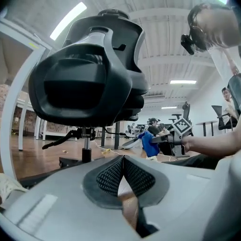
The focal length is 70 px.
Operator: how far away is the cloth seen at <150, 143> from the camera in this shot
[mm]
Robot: 312
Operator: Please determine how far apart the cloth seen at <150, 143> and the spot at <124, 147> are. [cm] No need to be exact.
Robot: 125
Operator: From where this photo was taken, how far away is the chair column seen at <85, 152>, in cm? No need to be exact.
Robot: 33
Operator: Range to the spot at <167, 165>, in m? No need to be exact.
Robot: 0.06
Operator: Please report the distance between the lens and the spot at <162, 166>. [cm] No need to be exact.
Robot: 6
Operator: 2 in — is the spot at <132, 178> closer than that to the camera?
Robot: no
